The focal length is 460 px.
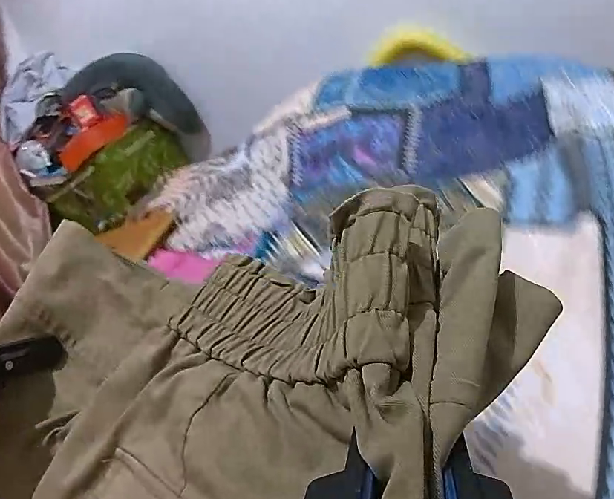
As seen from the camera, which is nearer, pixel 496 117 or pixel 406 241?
pixel 406 241

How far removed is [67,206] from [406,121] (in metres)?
1.480

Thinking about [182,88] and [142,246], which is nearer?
[142,246]

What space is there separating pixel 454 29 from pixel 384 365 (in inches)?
58.43

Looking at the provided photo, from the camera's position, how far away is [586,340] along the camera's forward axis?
0.256 meters

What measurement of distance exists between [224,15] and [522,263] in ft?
5.116

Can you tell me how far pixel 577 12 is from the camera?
112.5cm

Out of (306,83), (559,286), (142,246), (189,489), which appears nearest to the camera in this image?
(189,489)

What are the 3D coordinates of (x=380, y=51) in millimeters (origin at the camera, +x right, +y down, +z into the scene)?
(215, -674, 1437)

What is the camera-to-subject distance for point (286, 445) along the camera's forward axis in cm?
13.3

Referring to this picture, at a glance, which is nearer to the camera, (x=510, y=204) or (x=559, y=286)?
(x=559, y=286)

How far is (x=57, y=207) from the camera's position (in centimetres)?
167.8

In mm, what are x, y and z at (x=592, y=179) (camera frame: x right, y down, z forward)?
(252, -74, 356)

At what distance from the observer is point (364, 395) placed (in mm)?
116

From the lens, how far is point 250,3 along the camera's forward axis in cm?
146.7

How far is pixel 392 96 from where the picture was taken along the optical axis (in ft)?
2.380

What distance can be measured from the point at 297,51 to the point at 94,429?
61.40 inches

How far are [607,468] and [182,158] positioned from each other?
1895 mm

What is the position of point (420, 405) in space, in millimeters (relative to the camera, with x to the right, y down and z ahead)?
(27, 38, 104)

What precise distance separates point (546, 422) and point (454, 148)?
416 mm

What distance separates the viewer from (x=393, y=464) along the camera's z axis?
0.319ft

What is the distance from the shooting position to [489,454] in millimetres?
224

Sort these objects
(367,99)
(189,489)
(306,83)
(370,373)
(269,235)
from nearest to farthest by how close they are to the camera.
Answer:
(370,373) < (189,489) < (269,235) < (367,99) < (306,83)
